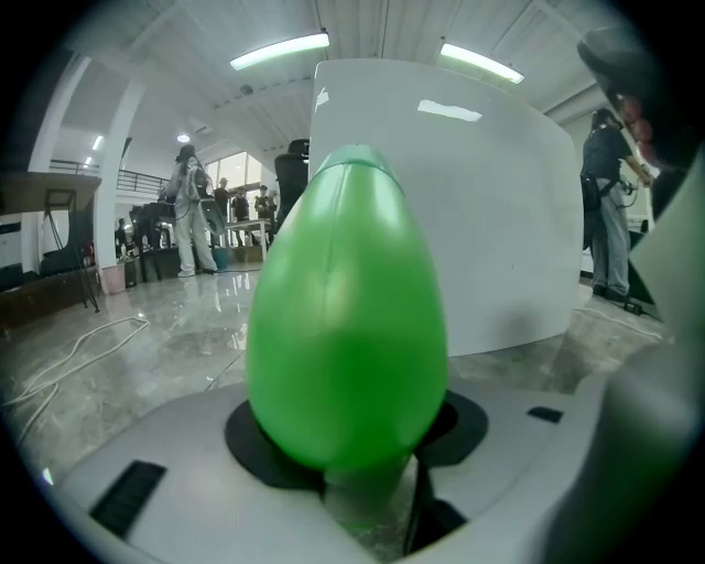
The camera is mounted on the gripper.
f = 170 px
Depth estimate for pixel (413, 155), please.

Looks like 7.9 in.

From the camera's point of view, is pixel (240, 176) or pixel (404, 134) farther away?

Pixel (240, 176) is farther.

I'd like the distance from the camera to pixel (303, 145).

I'd estimate 44.5 in.

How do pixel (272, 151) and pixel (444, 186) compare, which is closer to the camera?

Pixel (444, 186), it seems.

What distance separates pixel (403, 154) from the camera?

The camera is 8.0 in from pixel (403, 154).

